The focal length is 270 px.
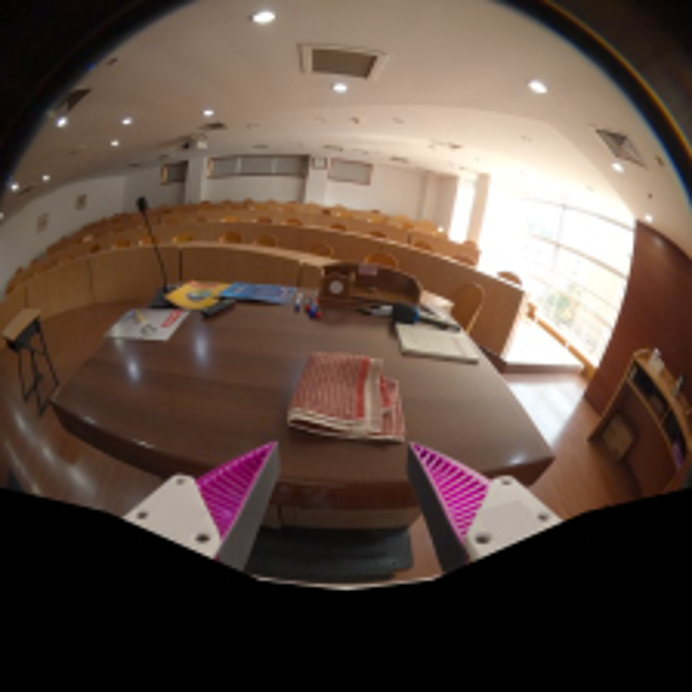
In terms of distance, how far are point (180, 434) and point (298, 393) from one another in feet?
0.78

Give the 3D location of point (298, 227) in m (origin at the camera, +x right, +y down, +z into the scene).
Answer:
(-0.668, -1.635, 3.462)

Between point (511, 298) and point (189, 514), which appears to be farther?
point (511, 298)

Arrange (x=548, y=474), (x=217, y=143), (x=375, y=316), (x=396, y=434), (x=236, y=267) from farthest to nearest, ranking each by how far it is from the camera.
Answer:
(x=217, y=143) > (x=236, y=267) > (x=548, y=474) > (x=375, y=316) > (x=396, y=434)

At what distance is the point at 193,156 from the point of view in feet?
15.67

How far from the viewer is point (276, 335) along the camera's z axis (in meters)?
0.75

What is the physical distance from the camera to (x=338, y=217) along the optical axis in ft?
13.90

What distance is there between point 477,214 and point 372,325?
5858 millimetres

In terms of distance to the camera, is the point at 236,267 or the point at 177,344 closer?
the point at 177,344

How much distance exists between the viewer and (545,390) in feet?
8.19

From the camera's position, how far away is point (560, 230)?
134.16 inches

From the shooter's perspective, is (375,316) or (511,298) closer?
(375,316)

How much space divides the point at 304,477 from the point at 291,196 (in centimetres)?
764.6

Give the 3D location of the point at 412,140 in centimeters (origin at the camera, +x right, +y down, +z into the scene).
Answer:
(101.2, -313.2, 315.2)

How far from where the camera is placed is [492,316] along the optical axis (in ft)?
8.72

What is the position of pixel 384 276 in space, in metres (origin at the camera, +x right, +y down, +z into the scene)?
(0.160, -0.287, 1.102)

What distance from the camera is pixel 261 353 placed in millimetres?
663

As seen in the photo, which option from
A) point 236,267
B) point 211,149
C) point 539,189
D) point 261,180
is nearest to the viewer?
point 236,267

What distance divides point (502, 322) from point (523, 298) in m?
0.39

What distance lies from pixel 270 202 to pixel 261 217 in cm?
184.5

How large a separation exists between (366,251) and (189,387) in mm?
3139

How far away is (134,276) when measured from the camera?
2.74m

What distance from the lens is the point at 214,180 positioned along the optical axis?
235.20 inches
